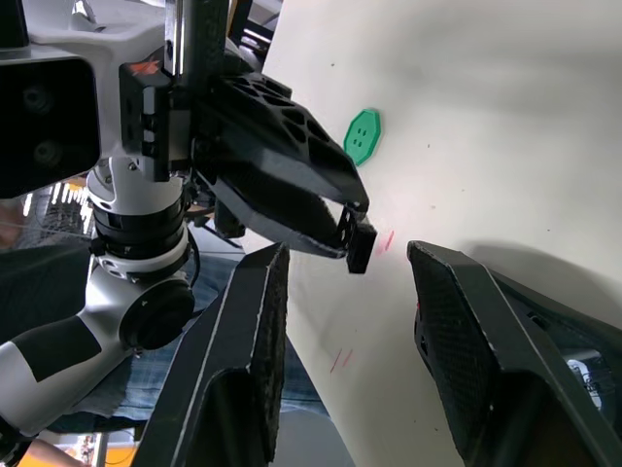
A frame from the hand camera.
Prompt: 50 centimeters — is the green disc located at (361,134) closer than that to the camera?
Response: yep

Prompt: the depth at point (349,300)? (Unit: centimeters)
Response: approx. 28.4 centimeters

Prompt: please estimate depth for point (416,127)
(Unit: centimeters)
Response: approx. 26.0 centimeters

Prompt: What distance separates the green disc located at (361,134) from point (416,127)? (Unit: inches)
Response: approx. 2.4 inches

